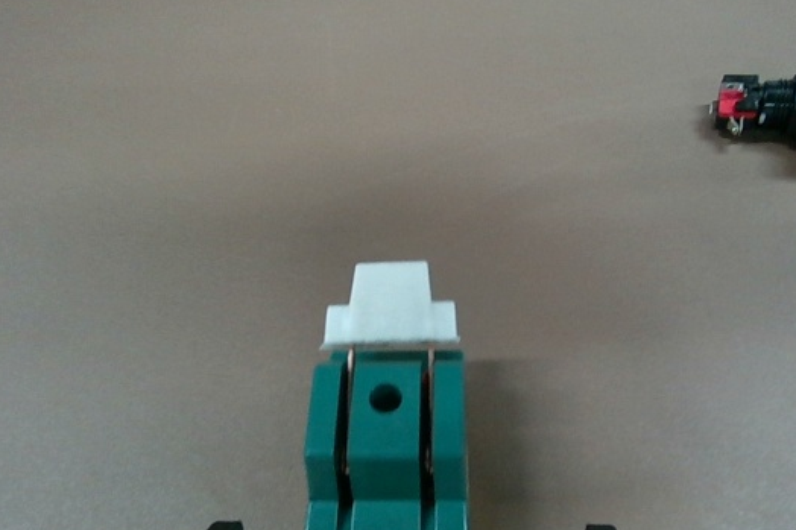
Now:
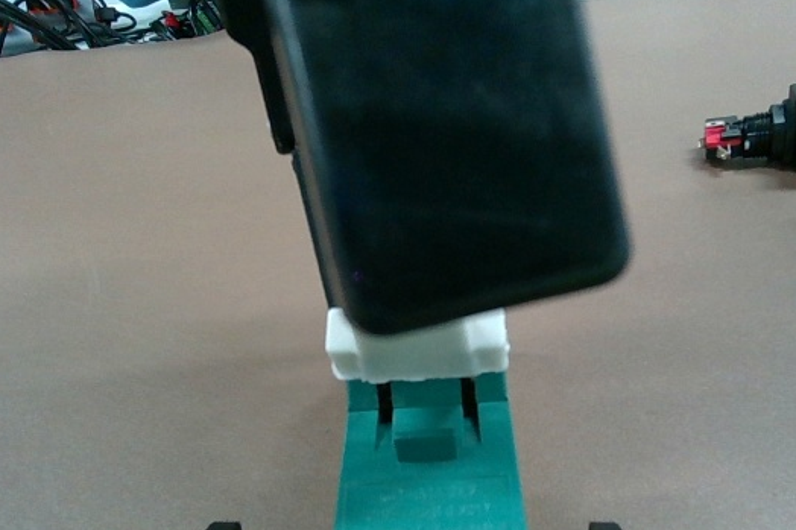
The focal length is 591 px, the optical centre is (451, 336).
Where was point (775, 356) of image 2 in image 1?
[737, 406]
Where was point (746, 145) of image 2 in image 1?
[761, 118]
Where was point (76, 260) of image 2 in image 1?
[16, 208]
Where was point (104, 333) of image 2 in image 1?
[56, 317]
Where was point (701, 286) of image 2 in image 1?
[680, 308]
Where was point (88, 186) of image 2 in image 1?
[18, 92]
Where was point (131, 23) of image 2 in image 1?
out of view
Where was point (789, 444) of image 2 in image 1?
[729, 513]
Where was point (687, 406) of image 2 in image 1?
[642, 461]
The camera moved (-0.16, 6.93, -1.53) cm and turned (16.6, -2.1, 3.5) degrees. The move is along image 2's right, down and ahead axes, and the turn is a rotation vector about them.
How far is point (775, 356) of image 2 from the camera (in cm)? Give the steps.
Same point in image 1: (737, 406)
Lens distortion: small
Corrected for the turn = (737, 406) rotated by (-16.6, 2.1, -3.5) degrees = (798, 574)
Disparity in y = 574 − 356 = 218 px
Pixels from centre = 574 − 336 = 238 px
Depth = (focal length × move down − pixels from centre × move ahead) / disparity = (591 × 6.93 − 238 × (-1.53)) / 218 = (4095.63 − (-364.14)) / 218 = 4459.77 / 218 = 20.5 cm
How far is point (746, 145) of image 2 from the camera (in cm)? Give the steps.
Same point in image 1: (761, 118)
Lens distortion: small
Corrected for the turn = (761, 118) rotated by (-16.6, 2.1, -3.5) degrees = (760, 278)
Disparity in y = 278 − 145 = 133 px
Pixels from centre = 278 − 336 = -58 px
Depth = (focal length × move down − pixels from centre × move ahead) / disparity = (591 × 6.93 − (-58) × (-1.53)) / 133 = (4095.63 − 88.74) / 133 = 4006.89 / 133 = 30.1 cm
